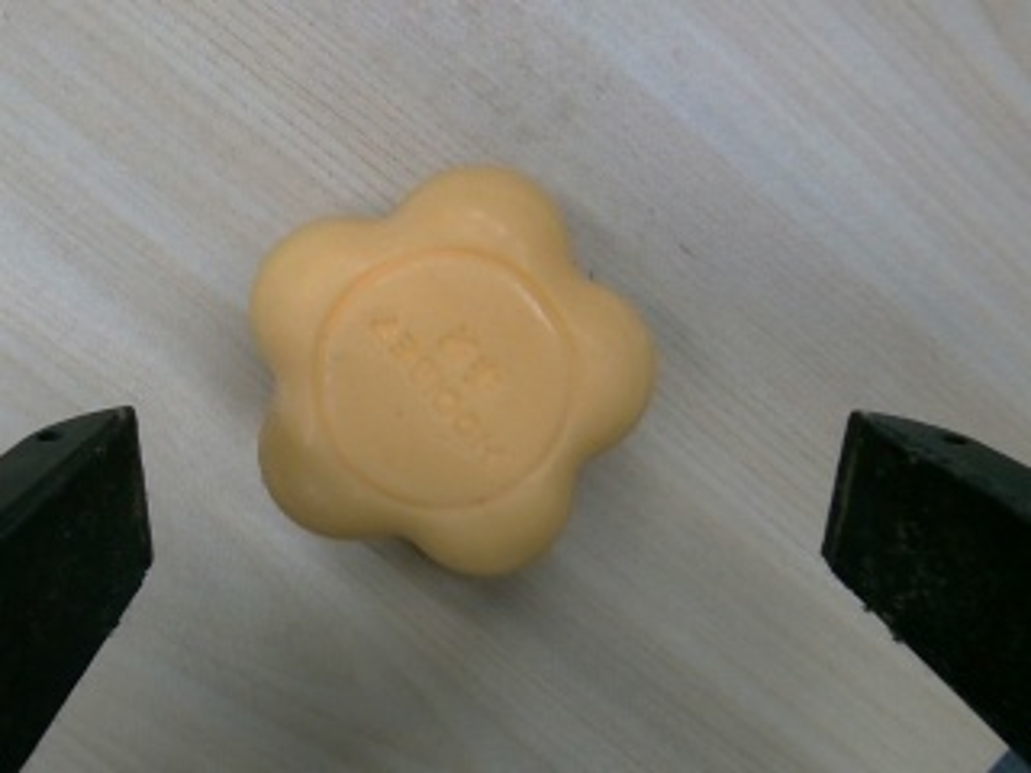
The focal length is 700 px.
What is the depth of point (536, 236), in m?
0.105
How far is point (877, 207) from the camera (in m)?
0.136
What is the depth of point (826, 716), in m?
0.149
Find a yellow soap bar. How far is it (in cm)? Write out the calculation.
Position in the image: (465, 362)
Edges: (443, 176), (469, 572)
Apparent span = sqrt((469 - 443)^2 + (572 - 176)^2) = 397 px
Actual span: about 6.2 cm
Distance = focal length * actual span / apparent span = 700 * 6.2 / 397 = 10.9 cm
